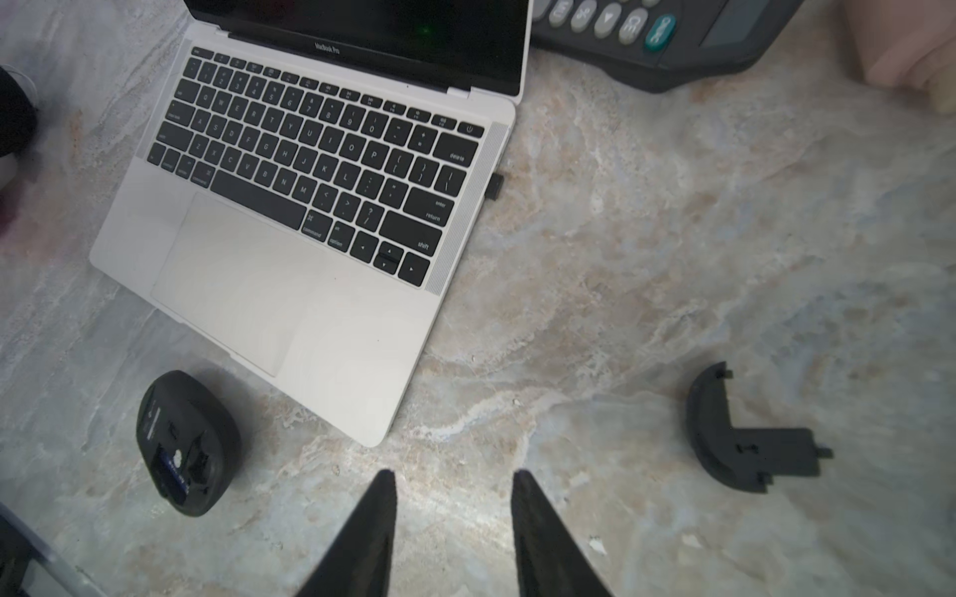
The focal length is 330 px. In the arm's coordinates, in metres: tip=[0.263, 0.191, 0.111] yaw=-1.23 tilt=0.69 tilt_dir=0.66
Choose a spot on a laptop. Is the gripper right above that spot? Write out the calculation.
Laptop: at (294, 214)
Going straight down, the gripper lands at: (503, 427)
Gap right in the picture ~ -0.147 m
Gap up in the picture ~ 0.132 m
Picture right, in the arm's axes = (cos(yaw), sin(yaw)) = (cos(-1.23), sin(-1.23)) = (0.334, -0.942)
Picture up, in the arm's axes = (-sin(yaw), cos(yaw)) = (0.942, 0.334)
Move = gap right * picture right + gap up * picture up = -0.147 * (0.334, -0.942) + 0.132 * (0.942, 0.334) = (0.075, 0.183) m
Target = tip + move = (0.263, 0.191) + (0.075, 0.183) = (0.338, 0.374) m
Length of the move = sqrt(0.075**2 + 0.183**2) = 0.198 m
Lined up (within 0.02 m)? 0.198 >= 0.02, so no
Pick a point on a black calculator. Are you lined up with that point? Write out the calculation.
Black calculator: at (662, 44)
Going straight down, the gripper lands at: (503, 427)
Gap right in the picture ~ 0.089 m
Gap up in the picture ~ 0.185 m
Picture right, in the arm's axes = (cos(yaw), sin(yaw)) = (cos(-1.23), sin(-1.23)) = (0.334, -0.942)
Picture up, in the arm's axes = (-sin(yaw), cos(yaw)) = (0.942, 0.334)
Move = gap right * picture right + gap up * picture up = 0.089 * (0.334, -0.942) + 0.185 * (0.942, 0.334) = (0.204, -0.022) m
Target = tip + move = (0.263, 0.191) + (0.204, -0.022) = (0.467, 0.169) m
Length of the move = sqrt(0.204**2 + (-0.022)**2) = 0.205 m
Lined up (within 0.02 m)? 0.205 >= 0.02, so no
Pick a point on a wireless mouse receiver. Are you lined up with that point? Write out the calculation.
Wireless mouse receiver: at (187, 432)
Going straight down, the gripper lands at: (503, 427)
Gap right in the picture ~ -0.193 m
Gap up in the picture ~ -0.007 m
Picture right, in the arm's axes = (cos(yaw), sin(yaw)) = (cos(-1.23), sin(-1.23)) = (0.334, -0.942)
Picture up, in the arm's axes = (-sin(yaw), cos(yaw)) = (0.942, 0.334)
Move = gap right * picture right + gap up * picture up = -0.193 * (0.334, -0.942) + (-0.007) * (0.942, 0.334) = (-0.071, 0.179) m
Target = tip + move = (0.263, 0.191) + (-0.071, 0.179) = (0.192, 0.370) m
Length of the move = sqrt((-0.071)**2 + 0.179**2) = 0.193 m
Lined up (within 0.02 m)? 0.193 >= 0.02, so no
